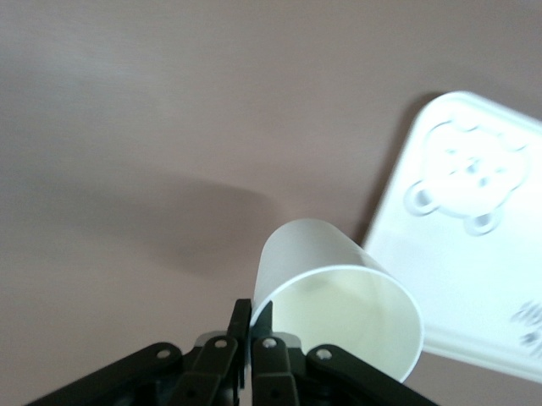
Can you tell how far the surface at (252, 135) is from the camera? [metres] No need to be exact. Digits only.
Answer:
0.26
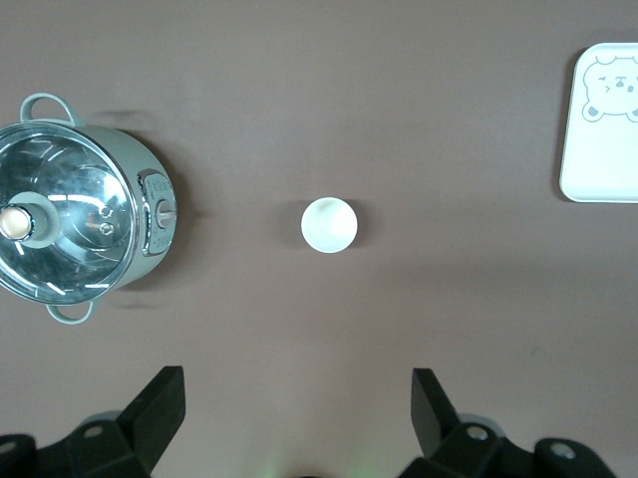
Can you tell how far the surface at (232, 299) is from the camera? [metres] No need to be exact. Digits only.
Answer:
0.65
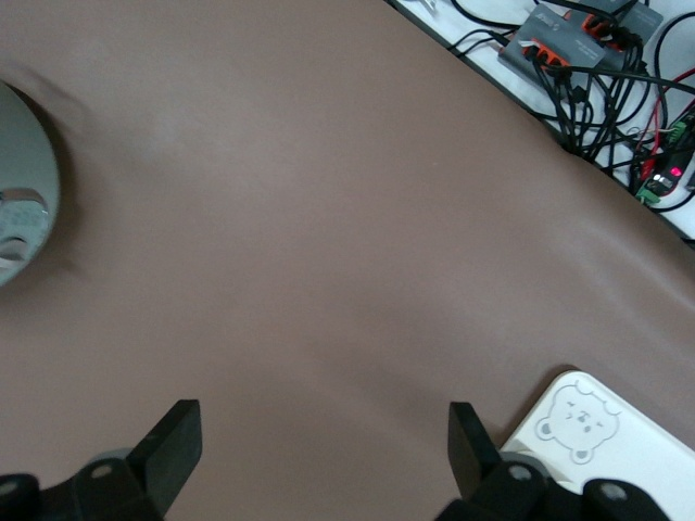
Can you tell how far the surface at (548, 496) is from the camera? [metres] No need to be exact. Digits only.
Answer:
0.10
